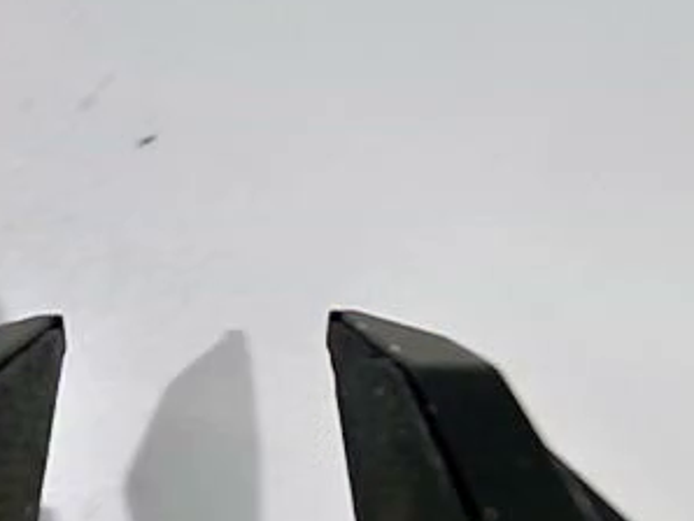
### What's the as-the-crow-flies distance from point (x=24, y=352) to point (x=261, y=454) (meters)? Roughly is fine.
0.06 m

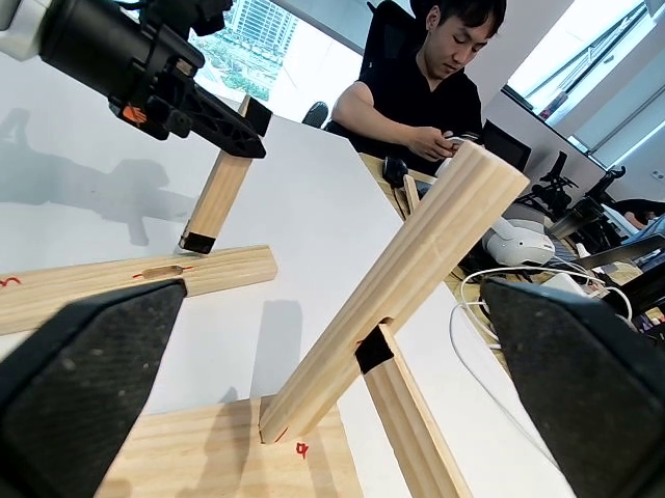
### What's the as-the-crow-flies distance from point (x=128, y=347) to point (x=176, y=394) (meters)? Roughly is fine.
0.19 m

